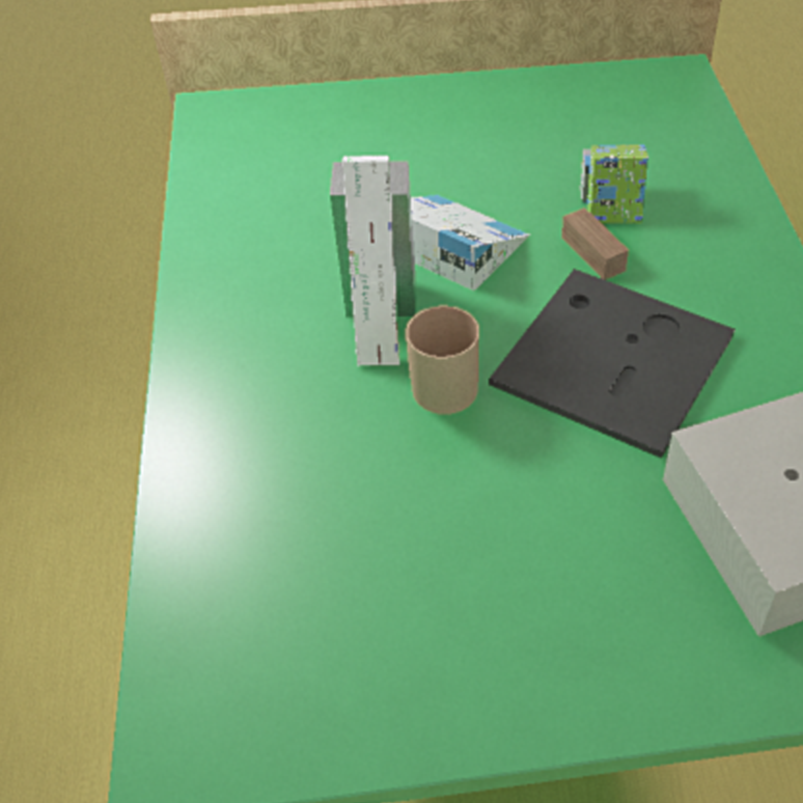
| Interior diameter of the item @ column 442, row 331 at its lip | 75 mm |
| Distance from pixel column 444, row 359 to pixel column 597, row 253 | 304 mm |
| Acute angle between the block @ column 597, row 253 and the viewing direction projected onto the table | 24° |
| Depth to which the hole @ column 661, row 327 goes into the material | 6 mm |
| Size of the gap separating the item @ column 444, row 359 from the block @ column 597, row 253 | 227 mm |
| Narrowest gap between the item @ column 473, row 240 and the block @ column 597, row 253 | 42 mm |
